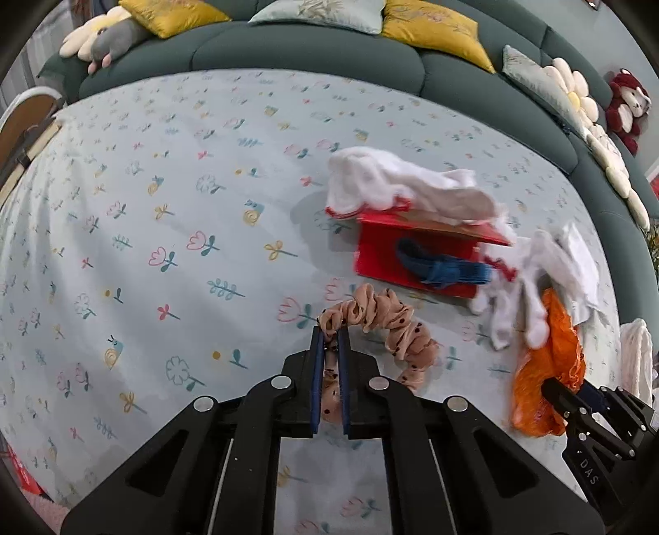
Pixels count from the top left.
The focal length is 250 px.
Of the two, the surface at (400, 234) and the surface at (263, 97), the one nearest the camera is the surface at (400, 234).
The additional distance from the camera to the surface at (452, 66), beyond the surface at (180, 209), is 37.9 cm.
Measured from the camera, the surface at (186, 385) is 11.4 cm away.
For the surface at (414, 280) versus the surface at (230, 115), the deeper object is the surface at (230, 115).
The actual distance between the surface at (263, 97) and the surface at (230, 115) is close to 5.0 cm.
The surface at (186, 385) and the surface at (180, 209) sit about 12.3 cm from each other.
